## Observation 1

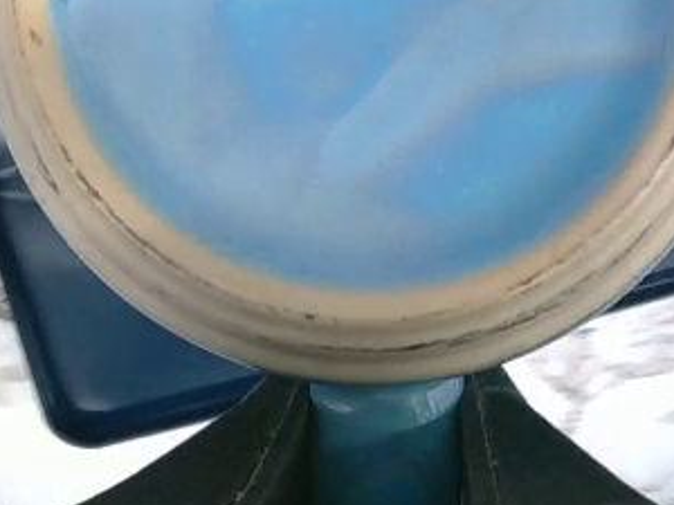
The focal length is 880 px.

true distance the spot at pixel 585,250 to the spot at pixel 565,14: 3cm.
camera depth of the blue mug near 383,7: 10cm.
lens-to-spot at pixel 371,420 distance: 11cm.
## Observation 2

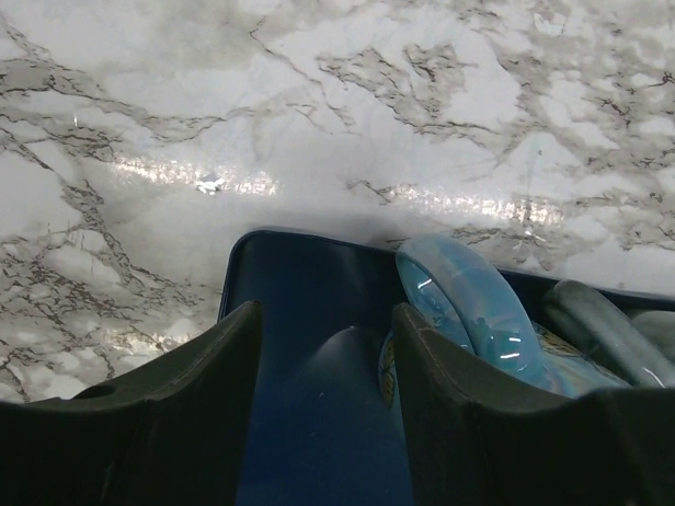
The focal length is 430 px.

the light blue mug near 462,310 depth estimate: 13cm.
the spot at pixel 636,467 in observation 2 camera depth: 3cm.
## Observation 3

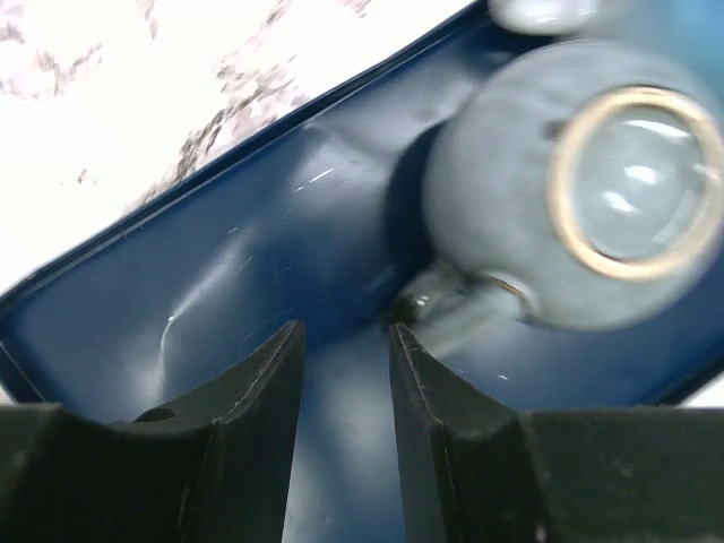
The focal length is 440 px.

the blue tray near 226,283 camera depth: 20cm.
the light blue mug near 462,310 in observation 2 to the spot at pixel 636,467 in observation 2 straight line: 10cm.
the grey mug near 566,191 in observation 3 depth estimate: 12cm.
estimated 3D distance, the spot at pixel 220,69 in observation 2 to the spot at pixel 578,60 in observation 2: 17cm.
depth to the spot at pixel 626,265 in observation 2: 23cm.
